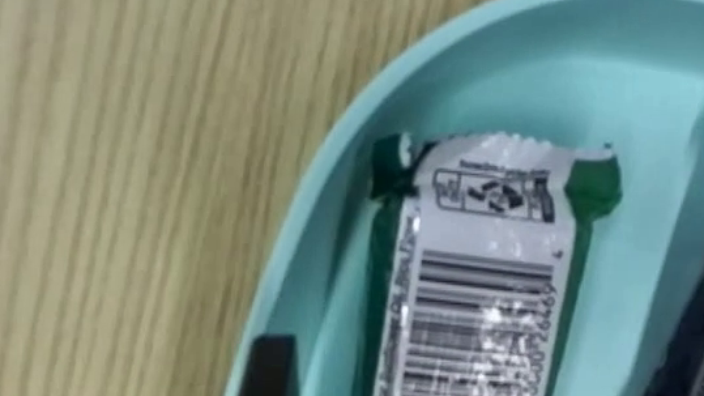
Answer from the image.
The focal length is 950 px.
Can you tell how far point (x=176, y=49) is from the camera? Roughly 0.191 meters.
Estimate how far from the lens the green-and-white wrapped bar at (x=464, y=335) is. Roughly 0.175 meters.
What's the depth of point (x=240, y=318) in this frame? Roughly 0.204 meters.
